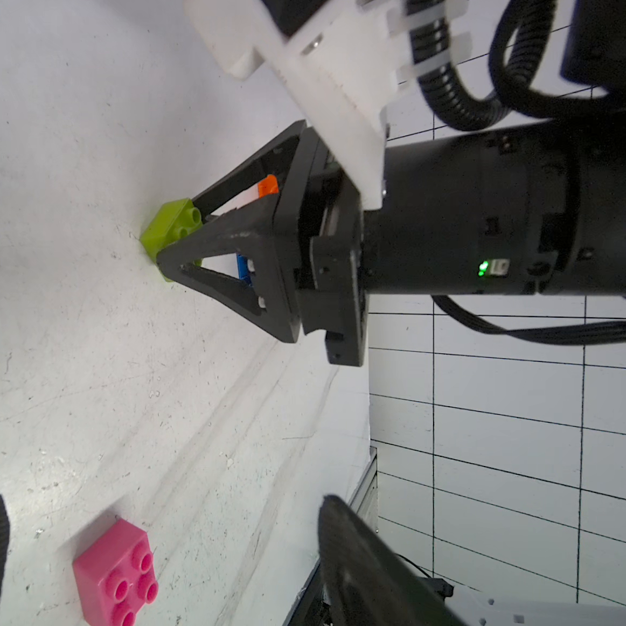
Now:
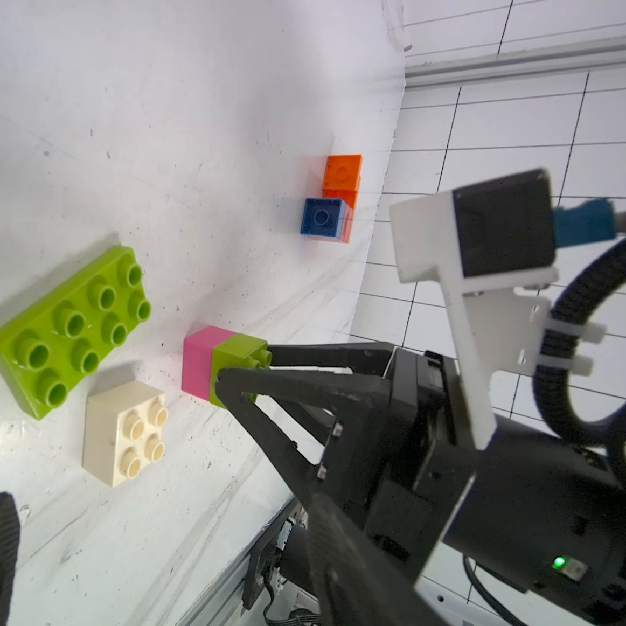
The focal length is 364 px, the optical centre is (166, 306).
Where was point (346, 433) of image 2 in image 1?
moved
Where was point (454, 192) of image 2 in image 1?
moved
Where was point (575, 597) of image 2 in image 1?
moved
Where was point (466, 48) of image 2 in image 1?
out of view
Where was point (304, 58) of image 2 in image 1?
[168, 99]
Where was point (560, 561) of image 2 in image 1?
moved
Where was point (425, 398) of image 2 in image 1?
moved
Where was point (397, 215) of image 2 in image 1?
moved
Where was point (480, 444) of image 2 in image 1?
moved
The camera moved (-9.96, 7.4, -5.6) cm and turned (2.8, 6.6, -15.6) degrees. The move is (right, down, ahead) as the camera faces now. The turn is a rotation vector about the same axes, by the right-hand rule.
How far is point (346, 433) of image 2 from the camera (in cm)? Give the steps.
Same point in image 1: it moved, so can't triangulate
Estimated depth ≈ 14.7 cm
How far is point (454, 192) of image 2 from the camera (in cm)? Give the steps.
Same point in image 1: it moved, so can't triangulate
Estimated depth ≈ 13.0 cm
